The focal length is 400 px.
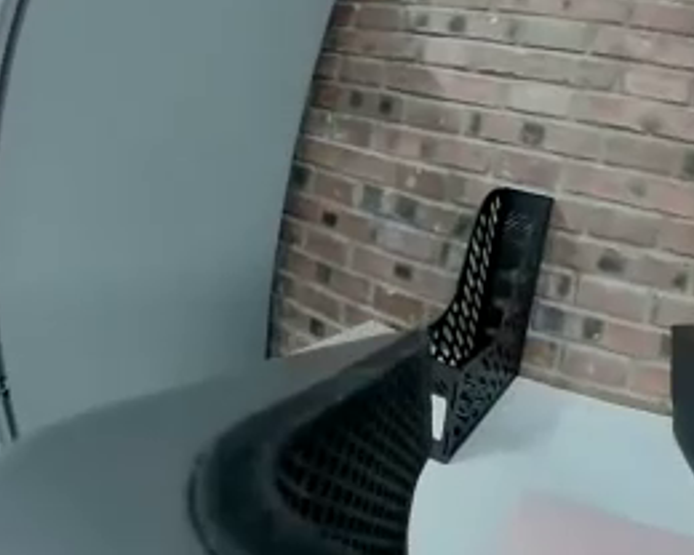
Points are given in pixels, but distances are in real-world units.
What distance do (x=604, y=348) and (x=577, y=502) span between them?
0.863ft

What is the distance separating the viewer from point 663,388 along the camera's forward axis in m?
0.518

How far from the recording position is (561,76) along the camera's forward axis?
0.509 meters

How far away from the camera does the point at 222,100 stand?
638mm

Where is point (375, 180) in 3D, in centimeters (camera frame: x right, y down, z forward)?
(4.6, -17.8, 76.7)

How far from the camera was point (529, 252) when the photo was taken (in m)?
0.594

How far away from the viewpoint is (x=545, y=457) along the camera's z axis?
1.555ft

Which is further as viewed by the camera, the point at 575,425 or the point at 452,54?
the point at 452,54

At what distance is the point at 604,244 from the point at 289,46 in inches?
24.85

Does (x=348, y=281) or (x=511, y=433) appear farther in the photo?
(x=348, y=281)

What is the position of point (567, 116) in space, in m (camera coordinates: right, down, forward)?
(0.323, -0.239, 0.519)

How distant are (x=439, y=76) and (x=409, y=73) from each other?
0.063 meters

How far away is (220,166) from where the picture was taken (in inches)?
27.07

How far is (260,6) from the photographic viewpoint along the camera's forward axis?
0.597 meters

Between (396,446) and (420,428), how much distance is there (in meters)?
0.011

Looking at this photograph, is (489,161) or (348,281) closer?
(489,161)

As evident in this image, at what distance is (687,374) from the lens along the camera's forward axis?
0.075m

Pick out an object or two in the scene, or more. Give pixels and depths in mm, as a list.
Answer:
- holder (484,316): 662 mm
